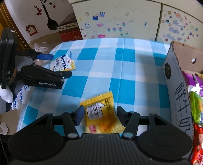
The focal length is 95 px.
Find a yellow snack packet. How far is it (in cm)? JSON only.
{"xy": [101, 111], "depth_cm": 13.8}
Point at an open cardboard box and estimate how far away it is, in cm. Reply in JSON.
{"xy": [177, 78], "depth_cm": 13.0}
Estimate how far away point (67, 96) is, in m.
0.21
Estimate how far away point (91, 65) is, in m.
0.24
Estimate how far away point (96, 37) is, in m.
0.31
